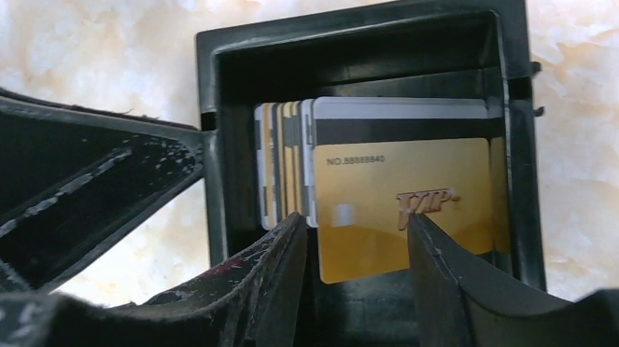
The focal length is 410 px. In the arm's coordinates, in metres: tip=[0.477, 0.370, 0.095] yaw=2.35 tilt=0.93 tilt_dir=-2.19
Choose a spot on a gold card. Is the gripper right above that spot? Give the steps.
Gold card: at (384, 180)
Spot straight below the gripper: (358, 219)
Error right in the image: about 0.009 m
Error up in the image: about 0.015 m
Image right, in the arm's axes = (cos(yaw), sin(yaw)) = (cos(2.35), sin(2.35)) = (-0.703, 0.711)
Image up, in the arm's axes = (-sin(yaw), cos(yaw)) = (-0.711, -0.703)
Move = error right * image right + error up * image up = 0.009 * (-0.703, 0.711) + 0.015 * (-0.711, -0.703) = (-0.017, -0.004) m
Goal = tip + move = (0.477, 0.370) + (-0.017, -0.004) = (0.460, 0.366) m
Length of the move = sqrt((-0.017)^2 + (-0.004)^2) = 0.017 m
Lined up (within 0.02 m)? 0.017 < 0.02, so yes
